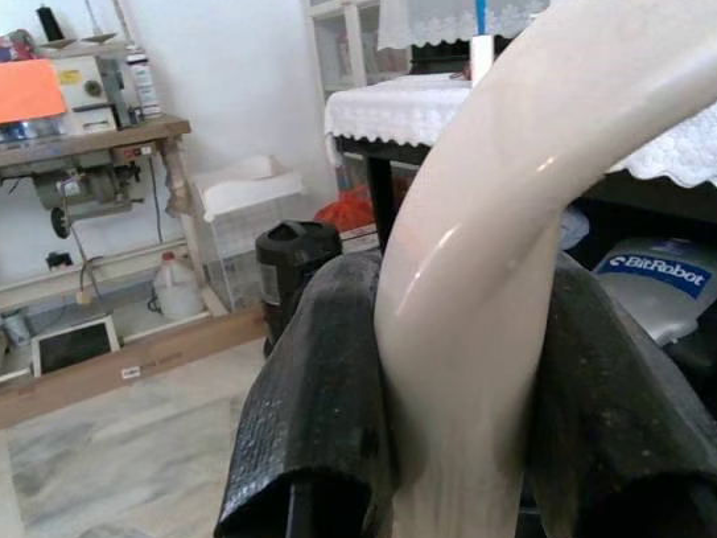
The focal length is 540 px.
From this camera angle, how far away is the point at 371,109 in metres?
1.261

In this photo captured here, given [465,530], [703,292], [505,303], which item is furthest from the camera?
[703,292]

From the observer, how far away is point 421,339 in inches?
2.37

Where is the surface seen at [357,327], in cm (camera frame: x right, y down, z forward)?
(0.0, 0.8, 7.0)

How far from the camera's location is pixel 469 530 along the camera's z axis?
3.08 inches

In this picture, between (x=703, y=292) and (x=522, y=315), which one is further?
(x=703, y=292)

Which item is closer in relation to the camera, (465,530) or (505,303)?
(505,303)

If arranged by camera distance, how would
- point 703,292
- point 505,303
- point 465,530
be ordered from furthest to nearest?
1. point 703,292
2. point 465,530
3. point 505,303

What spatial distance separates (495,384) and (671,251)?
0.837 meters

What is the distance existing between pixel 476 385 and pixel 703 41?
52 mm

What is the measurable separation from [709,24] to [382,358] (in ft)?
0.193

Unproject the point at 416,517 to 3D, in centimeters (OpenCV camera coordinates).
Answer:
(0.9, 3.6, 7.7)

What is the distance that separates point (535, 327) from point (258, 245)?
140.5 centimetres

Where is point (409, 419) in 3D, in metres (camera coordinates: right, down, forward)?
(0.007, 0.019, 0.067)

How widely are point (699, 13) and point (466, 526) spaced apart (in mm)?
76

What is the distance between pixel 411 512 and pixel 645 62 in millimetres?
70

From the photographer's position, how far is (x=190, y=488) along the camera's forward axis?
1.162 meters

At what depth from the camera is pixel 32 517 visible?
1157 millimetres

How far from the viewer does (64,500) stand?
1.188 m

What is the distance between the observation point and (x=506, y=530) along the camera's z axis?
83mm

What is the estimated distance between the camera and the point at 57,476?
1.262 m

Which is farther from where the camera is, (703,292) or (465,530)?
(703,292)

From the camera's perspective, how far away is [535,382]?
2.61 inches
